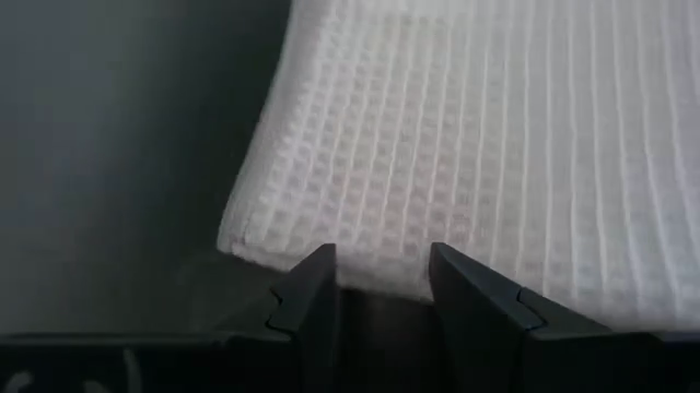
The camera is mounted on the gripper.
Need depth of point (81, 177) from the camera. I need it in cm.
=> 15.8 cm
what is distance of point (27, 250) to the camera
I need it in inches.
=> 5.9 in
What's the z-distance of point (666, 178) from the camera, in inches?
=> 4.6 in
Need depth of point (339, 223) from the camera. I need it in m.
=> 0.124 m
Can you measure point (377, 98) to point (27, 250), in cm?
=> 16.1 cm
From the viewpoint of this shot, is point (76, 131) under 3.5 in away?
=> no
